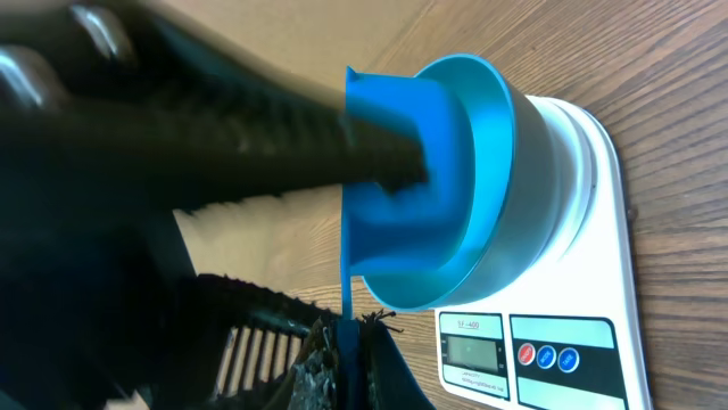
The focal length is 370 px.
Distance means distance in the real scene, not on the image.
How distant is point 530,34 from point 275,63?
1.530 feet

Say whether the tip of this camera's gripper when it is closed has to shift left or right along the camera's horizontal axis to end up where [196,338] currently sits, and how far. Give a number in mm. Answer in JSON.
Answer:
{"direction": "left", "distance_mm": 57}

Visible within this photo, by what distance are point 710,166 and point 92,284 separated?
0.269m

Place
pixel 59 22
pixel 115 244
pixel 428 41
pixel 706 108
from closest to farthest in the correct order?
pixel 59 22 < pixel 115 244 < pixel 706 108 < pixel 428 41

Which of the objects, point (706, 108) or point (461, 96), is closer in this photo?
point (706, 108)

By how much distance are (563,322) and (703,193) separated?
0.098m

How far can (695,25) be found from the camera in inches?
8.24

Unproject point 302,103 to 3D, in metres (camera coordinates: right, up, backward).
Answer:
(-0.014, 0.023, -0.086)

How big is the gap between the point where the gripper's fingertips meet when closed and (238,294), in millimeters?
66

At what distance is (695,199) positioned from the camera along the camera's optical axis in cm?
19.0

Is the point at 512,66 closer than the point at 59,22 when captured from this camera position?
No

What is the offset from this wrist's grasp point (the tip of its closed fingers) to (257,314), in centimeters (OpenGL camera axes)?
(-3.7, -0.6, -3.9)

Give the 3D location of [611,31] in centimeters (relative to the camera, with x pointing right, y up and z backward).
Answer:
(17.4, 11.9, -25.3)

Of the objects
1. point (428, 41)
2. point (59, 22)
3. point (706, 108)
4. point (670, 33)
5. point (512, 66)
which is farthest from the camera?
point (428, 41)

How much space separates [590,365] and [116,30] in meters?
0.247

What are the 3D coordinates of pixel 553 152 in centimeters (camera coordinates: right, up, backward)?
(10.5, 2.8, -19.9)

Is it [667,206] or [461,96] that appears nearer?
[667,206]

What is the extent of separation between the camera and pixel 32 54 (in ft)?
0.199

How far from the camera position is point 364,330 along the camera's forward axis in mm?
82

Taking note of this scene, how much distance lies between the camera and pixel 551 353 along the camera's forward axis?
220mm

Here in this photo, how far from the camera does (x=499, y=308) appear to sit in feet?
0.839

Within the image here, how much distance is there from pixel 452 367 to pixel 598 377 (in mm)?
116

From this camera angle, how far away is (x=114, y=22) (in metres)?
0.071

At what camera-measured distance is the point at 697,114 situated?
19.8 cm

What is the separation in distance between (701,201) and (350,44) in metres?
0.520

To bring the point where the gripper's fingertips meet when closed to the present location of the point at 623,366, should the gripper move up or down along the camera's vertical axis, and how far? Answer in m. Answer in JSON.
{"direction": "down", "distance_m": 0.048}

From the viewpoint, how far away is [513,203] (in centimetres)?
17.4
